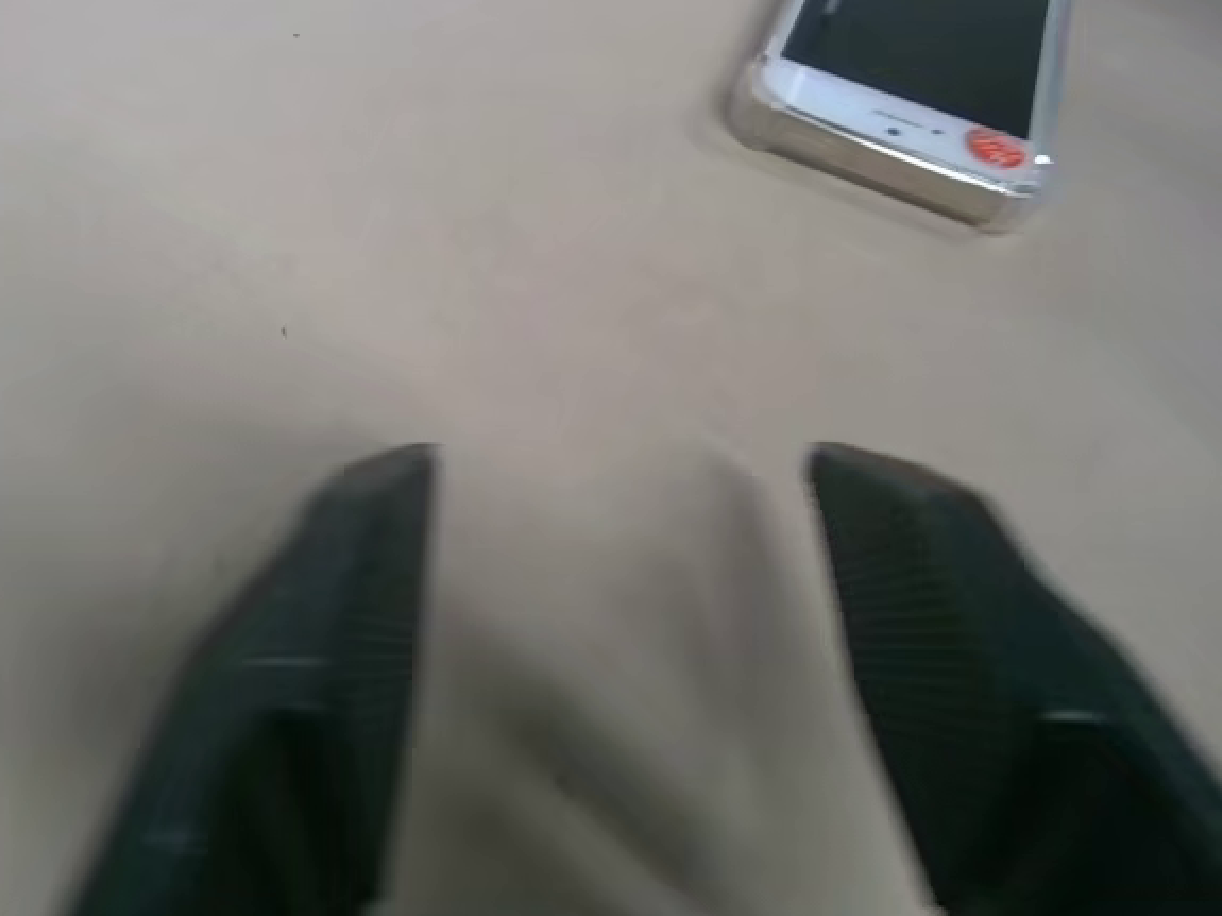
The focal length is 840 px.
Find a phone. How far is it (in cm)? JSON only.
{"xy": [904, 75], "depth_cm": 16.2}
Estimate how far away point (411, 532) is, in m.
0.094
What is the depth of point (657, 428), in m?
0.122
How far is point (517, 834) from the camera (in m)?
0.093
